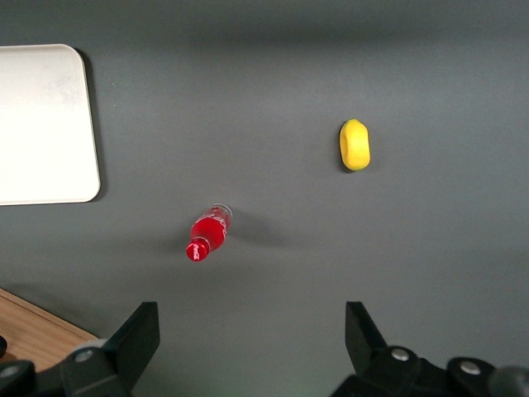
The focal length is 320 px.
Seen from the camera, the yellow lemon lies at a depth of fifty-two centimetres.
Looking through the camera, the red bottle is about forty-four centimetres away.
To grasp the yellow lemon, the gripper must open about five centimetres.
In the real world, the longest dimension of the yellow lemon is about nine centimetres.
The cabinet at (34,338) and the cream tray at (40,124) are thirty-eight centimetres apart.
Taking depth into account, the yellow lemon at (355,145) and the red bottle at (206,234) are twenty-eight centimetres apart.
